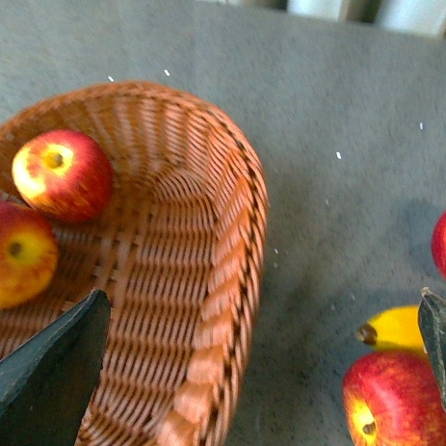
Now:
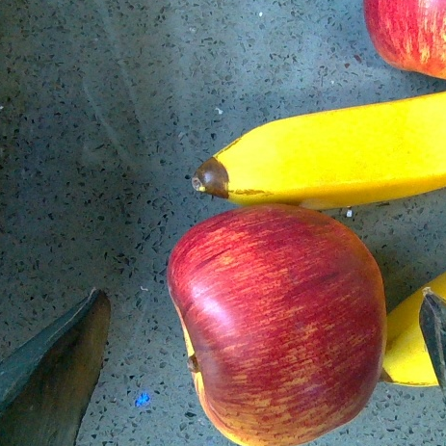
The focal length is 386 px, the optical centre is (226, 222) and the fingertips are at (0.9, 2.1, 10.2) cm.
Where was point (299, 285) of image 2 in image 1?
[426, 385]
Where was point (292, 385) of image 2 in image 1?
[429, 431]
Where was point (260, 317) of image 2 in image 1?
[411, 397]
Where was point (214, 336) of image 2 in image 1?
[389, 406]
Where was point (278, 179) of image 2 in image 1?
[401, 337]
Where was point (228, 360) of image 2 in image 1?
[398, 416]
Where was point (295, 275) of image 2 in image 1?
[424, 380]
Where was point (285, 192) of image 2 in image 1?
[405, 344]
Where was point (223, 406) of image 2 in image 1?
[395, 441]
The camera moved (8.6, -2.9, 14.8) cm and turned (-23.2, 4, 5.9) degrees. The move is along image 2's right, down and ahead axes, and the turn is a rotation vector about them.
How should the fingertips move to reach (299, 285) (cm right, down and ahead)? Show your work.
In image 1: (426, 385)
Lens distortion: too large to triangulate
Estimated depth ≈ 9.9 cm
Right of the camera = (x − centre x) × depth ÷ focal length = (299 − 226) × 9.9 ÷ 386 = 1.9 cm
Down from the camera = (y − centre y) × depth ÷ focal length = (285 − 222) × 9.9 ÷ 386 = 1.6 cm
Offset = (right, down, depth) − fingertips = (1.9, 1.6, 9.9) − (0.9, 2.1, 10.2) = (1.0, -0.5, -0.3) cm
Would the fingertips close on that exact spot? yes
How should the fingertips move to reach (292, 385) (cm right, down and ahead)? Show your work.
In image 1: (429, 431)
Lens distortion: small
With the camera's turn undone = (429, 431) rotated by (23.2, -4, -5.9) degrees = (386, 237)
Shift in y = 237 − 385 = -148 px
Pixels from centre = 237 − 222 = 15 px
Depth = (focal length × move down − pixels from centre × move ahead) ÷ shift = (386 × (-2.9) − 15 × 14.8) ÷ (-148) = (-1119.4 − 222) ÷ (-148) = -1341.4 ÷ (-148) = 9.1 cm
Right of the camera = (x − centre x) × depth ÷ focal length = (292 − 226) × 9.1 ÷ 386 = 1.6 cm
Down from the camera = (y − centre y) × depth ÷ focal length = (385 − 222) × 9.1 ÷ 386 = 3.8 cm
Offset = (right, down, depth) − fingertips = (1.6, 3.8, 9.1) − (0.9, 2.1, 10.2) = (0.7, 1.7, -1.1) cm
Would the fingertips close on that exact spot? yes
